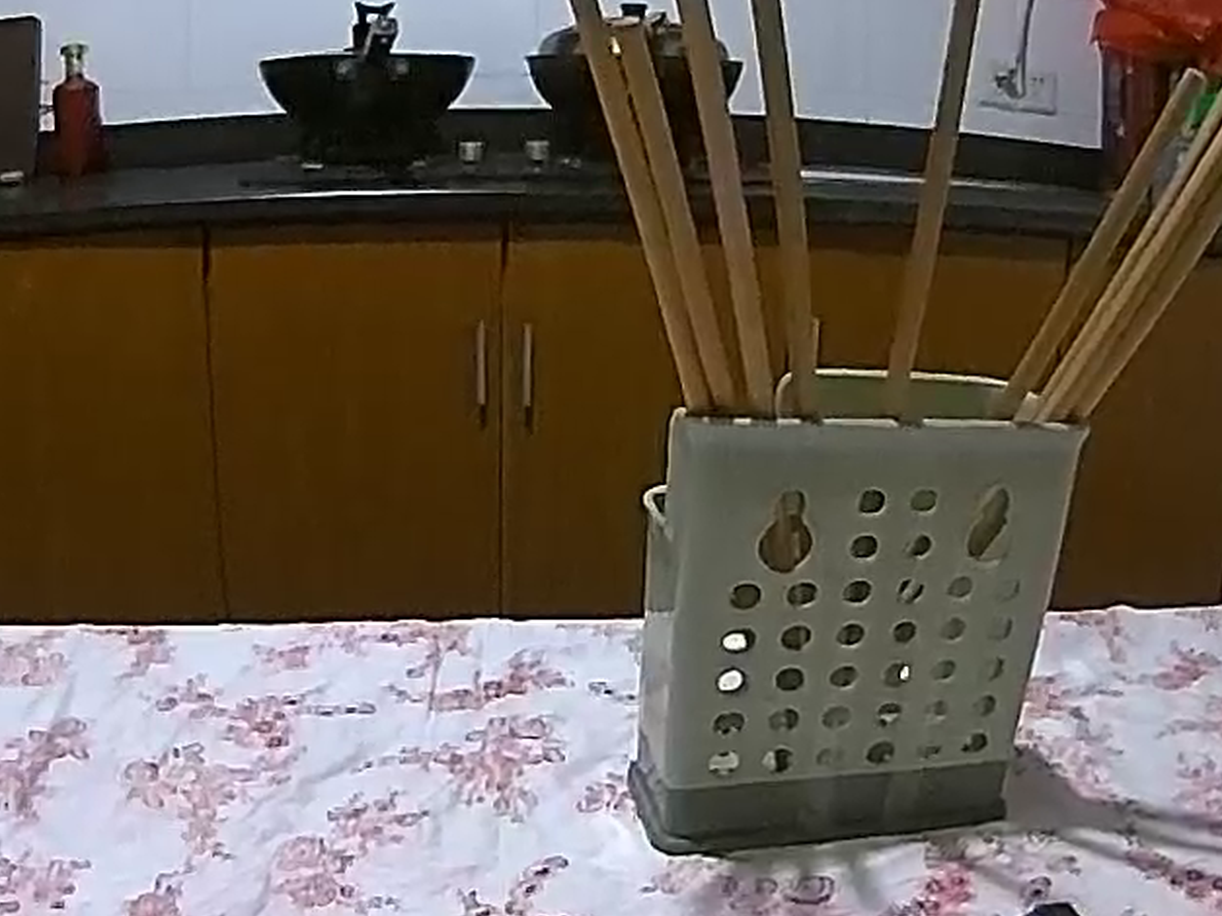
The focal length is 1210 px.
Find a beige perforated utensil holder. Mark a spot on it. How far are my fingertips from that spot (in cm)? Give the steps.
Where the fingertips would meet: at (492, 894), depth ≈ 13.1 cm
Beige perforated utensil holder: at (850, 575), depth ≈ 35.5 cm
Ahead = object depth − fingertip depth = 35.5 − 13.1 = 22.4 cm
Right of the fingertips ≈ 10.8 cm
Down from the fingertips ≈ -3.6 cm
Straight-line distance = √(ahead² + right² + down²) = √(22.4² + 10.8² + (-3.6)²) = 25.1 cm
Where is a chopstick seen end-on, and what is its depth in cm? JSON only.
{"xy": [591, 47], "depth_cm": 27.6}
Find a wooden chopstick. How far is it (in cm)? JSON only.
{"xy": [731, 250], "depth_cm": 30.3}
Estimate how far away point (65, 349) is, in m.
1.512
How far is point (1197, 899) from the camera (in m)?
0.342
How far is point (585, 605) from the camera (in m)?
1.685
